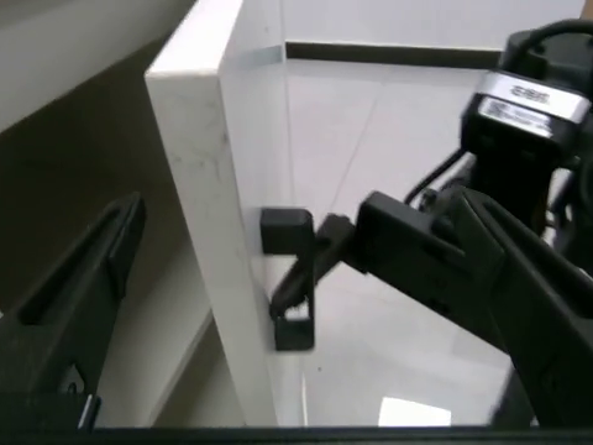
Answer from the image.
farther-by the point at (566, 77) vs the point at (583, 420) (centimetres)	13.4
closer one (the point at (387, 118), the point at (114, 279))	point at (114, 279)
the point at (299, 106) depth beyond the point at (383, 404) (centimetres)	77.7
the point at (373, 99) observed depth (centimetres)	154.8
distance between the point at (373, 99) and the point at (566, 77) (centimetres)	139.7
